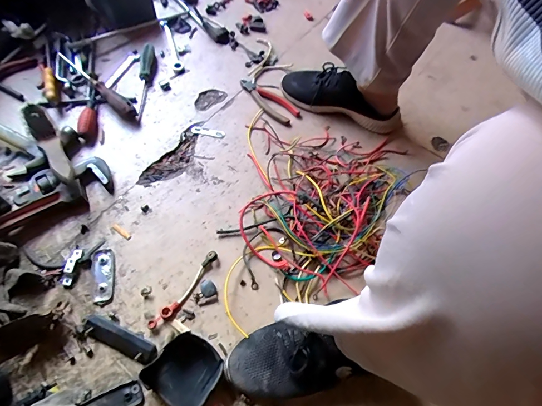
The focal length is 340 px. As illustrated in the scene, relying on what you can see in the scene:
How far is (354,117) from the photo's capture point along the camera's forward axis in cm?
69.7

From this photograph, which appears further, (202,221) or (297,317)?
(202,221)

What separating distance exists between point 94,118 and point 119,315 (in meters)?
0.39

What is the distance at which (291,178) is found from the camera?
0.63 metres

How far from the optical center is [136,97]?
0.71m

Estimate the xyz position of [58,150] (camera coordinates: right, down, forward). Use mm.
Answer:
(-350, -86, 565)

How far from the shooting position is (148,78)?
0.73m

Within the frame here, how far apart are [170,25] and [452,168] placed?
2.882 ft

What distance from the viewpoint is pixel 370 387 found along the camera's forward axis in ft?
1.56

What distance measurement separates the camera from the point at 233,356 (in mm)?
465

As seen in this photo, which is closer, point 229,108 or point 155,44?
point 229,108

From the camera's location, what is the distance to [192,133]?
2.226ft

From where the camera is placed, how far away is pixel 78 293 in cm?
51.7

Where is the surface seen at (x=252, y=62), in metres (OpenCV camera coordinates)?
(-0.043, -0.323, 0.787)

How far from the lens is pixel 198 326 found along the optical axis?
0.51m

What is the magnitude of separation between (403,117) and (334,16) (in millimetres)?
255

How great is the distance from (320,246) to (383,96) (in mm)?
309

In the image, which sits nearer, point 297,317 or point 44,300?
point 297,317

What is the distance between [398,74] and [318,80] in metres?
0.16

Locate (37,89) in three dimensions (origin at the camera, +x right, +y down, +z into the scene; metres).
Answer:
(-0.463, -0.225, 0.681)

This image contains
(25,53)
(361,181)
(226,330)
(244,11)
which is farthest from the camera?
(244,11)

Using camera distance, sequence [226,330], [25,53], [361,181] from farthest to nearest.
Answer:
1. [25,53]
2. [361,181]
3. [226,330]

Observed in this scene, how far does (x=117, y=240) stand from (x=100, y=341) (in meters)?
0.15
